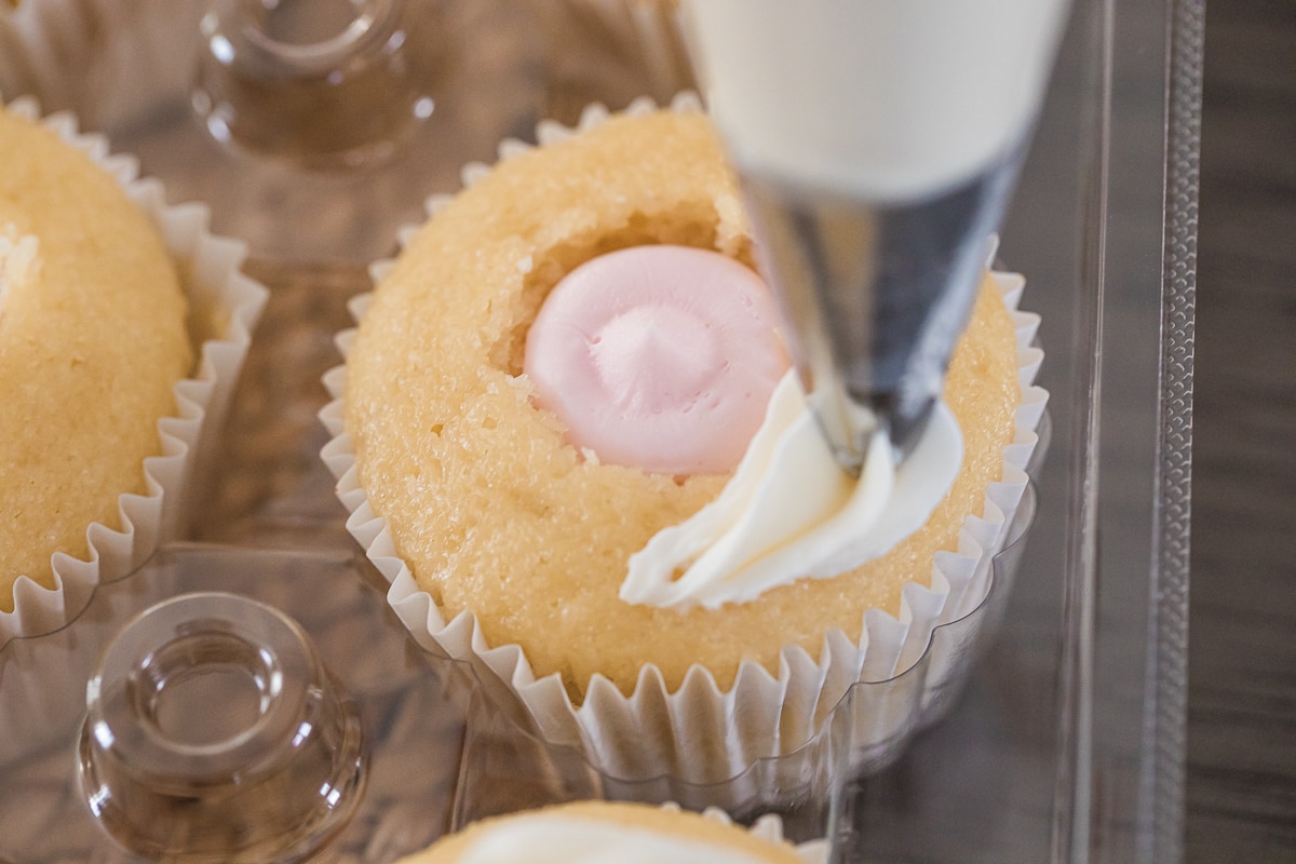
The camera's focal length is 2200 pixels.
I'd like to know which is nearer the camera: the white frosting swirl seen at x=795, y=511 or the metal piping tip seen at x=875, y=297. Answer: The metal piping tip.
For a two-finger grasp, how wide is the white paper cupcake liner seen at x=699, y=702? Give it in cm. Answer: 7.1 cm.
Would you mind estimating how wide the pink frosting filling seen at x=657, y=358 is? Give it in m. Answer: 0.026 m.
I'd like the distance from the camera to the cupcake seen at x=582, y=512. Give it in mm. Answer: 220 mm.
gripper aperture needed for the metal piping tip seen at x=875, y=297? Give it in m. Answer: 0.021 m.
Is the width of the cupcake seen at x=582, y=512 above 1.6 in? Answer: Yes.
